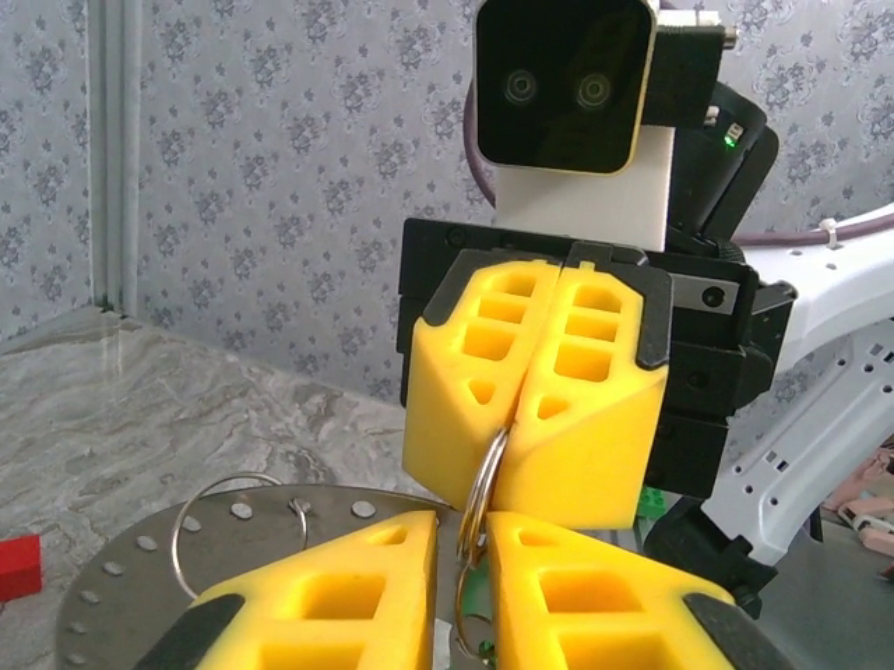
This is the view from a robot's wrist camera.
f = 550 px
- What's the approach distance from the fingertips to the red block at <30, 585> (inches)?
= 7.8
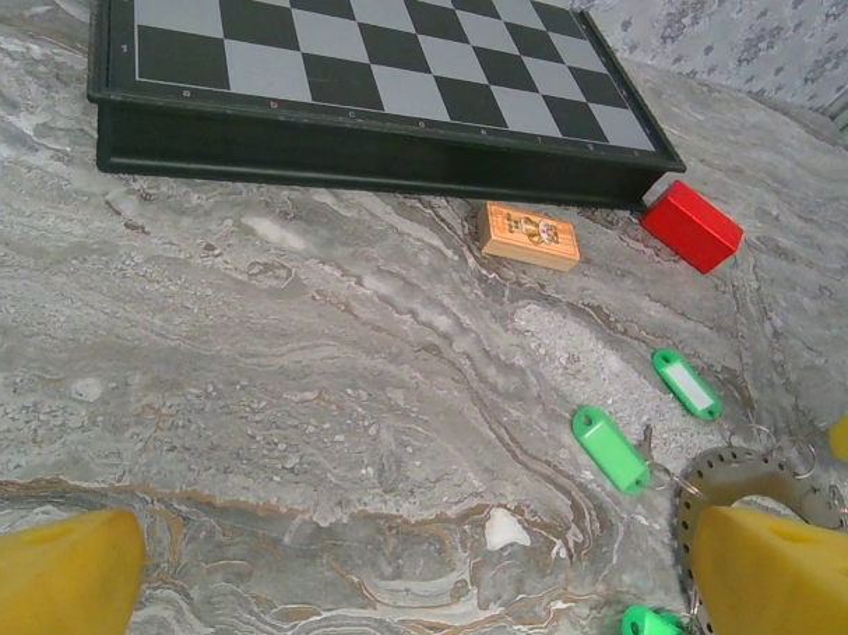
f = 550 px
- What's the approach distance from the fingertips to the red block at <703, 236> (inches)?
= 11.8
